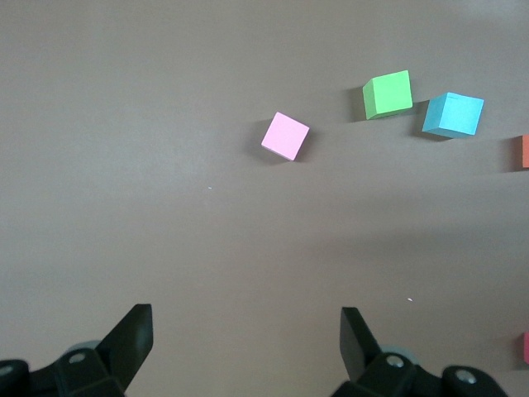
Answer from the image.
Which horizontal direction in the frame leads the green block at (x=388, y=91) to the pink block at (x=285, y=136)?
=> left
Would the light blue block at (x=452, y=115) need to be nudged right or left to be horizontally centred in the image?
=> left
is the green block at (x=388, y=91) less than 0.11m across
Return a boolean.
=> true
